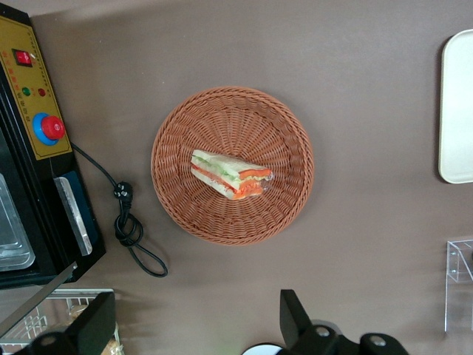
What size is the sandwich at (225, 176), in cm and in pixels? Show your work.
Physical size ≈ 15.0 cm
Edges: (191, 165), (266, 189)
Size in the image = √((266 − 191)² + (189 − 165)²) = 79 px
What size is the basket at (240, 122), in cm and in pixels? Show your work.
Physical size ≈ 29.3 cm
Edges: (151, 166), (313, 166)
Size in the image = 313 − 151 = 162 px
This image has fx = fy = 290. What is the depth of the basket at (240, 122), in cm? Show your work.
Depth = focal length × physical size / size in the image = 290 × 29.3 / 162 = 52.5 cm
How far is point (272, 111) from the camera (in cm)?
50.0
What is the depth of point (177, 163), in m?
0.553
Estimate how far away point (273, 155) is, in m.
0.540
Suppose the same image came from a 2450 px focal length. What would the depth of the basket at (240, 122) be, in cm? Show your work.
Depth = focal length × physical size / size in the image = 2450 × 29.3 / 162 = 443.1 cm
